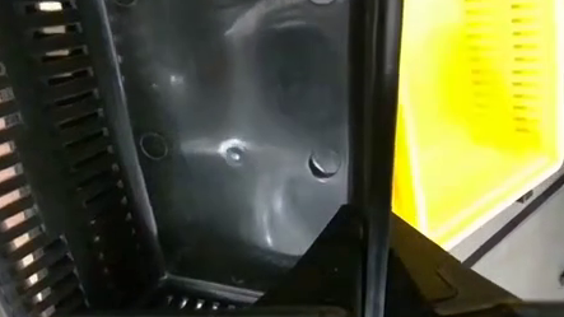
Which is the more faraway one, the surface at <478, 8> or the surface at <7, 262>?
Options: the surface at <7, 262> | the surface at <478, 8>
the surface at <478, 8>

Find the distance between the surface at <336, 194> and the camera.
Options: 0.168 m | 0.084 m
0.168 m

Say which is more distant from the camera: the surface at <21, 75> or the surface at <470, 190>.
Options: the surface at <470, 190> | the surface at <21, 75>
the surface at <470, 190>

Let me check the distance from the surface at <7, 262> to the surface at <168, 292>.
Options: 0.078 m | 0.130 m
0.078 m

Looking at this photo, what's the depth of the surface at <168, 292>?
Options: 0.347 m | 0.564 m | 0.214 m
0.214 m

